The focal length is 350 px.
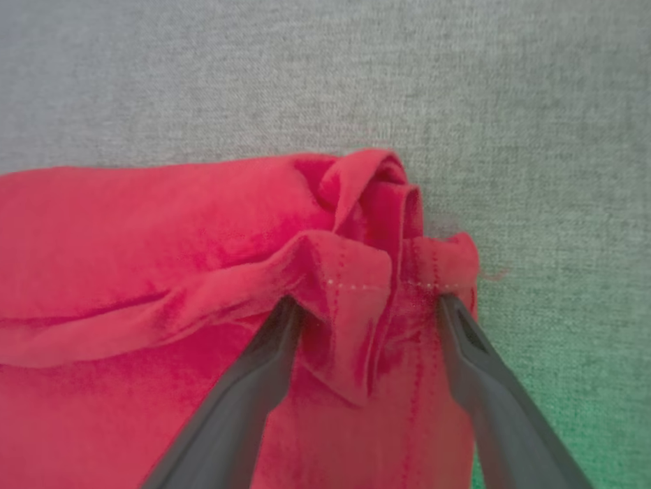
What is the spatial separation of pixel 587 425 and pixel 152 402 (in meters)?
0.126

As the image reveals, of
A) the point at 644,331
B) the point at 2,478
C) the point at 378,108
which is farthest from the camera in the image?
the point at 2,478

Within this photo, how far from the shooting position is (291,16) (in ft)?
0.411

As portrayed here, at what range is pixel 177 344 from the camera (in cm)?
11.5

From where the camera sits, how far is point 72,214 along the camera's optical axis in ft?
0.409

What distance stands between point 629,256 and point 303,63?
115 mm

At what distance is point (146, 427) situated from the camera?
0.380 ft

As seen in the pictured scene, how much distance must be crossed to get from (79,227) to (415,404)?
12.0cm

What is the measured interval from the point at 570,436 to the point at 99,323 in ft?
0.457

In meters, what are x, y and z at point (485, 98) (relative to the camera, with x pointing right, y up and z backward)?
(0.048, 0.044, -0.099)

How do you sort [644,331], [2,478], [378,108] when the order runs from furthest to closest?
1. [2,478]
2. [378,108]
3. [644,331]

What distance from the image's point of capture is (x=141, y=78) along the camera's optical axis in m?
0.143

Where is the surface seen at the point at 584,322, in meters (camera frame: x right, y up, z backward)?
(0.067, -0.020, -0.083)

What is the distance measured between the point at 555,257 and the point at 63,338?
0.500 feet

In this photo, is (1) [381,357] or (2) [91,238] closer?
(1) [381,357]

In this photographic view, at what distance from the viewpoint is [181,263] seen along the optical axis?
109 millimetres

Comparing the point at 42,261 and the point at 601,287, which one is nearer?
the point at 601,287

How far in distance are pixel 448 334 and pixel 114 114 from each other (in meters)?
0.147

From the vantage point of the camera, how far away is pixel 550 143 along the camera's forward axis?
9.1 centimetres

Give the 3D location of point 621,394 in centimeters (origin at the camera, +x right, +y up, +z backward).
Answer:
(7.4, -3.8, -7.8)

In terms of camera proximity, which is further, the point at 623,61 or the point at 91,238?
the point at 91,238

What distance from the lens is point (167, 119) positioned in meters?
0.135

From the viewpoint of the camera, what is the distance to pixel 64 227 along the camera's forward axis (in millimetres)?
125
